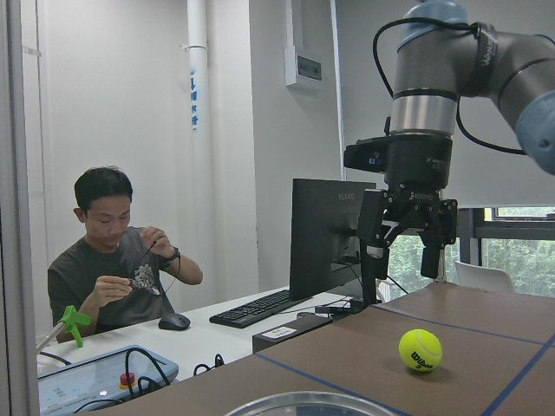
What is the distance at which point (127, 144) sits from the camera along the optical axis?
8.522 feet

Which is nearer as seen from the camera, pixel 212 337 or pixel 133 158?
pixel 212 337

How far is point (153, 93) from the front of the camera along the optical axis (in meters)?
2.728

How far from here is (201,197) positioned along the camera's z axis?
8.693ft

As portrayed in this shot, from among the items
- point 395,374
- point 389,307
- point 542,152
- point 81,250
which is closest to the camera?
point 542,152

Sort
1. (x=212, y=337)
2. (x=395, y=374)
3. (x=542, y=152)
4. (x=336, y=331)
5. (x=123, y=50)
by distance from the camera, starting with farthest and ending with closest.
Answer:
(x=123, y=50) → (x=212, y=337) → (x=336, y=331) → (x=395, y=374) → (x=542, y=152)

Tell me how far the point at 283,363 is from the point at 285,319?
0.604 meters

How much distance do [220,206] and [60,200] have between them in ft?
3.103

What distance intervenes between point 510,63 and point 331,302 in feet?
3.736

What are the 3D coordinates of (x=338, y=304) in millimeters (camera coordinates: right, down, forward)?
(213, 331, 1404)

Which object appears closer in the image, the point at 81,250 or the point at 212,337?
the point at 212,337

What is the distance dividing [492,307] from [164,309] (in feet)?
3.599

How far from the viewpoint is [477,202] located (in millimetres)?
2468

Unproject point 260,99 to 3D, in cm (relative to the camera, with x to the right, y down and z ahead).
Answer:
(-10.6, -69.4, 252.6)

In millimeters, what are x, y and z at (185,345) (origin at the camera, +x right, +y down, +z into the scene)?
(-254, 373, 1107)

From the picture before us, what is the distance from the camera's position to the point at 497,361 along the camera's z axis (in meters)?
0.697

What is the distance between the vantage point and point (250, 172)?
2.495m

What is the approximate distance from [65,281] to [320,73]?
220.4 cm

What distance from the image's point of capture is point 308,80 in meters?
2.769

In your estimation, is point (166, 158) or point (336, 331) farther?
point (166, 158)

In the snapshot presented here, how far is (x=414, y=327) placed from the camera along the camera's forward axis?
2.914ft

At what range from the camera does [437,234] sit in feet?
1.659
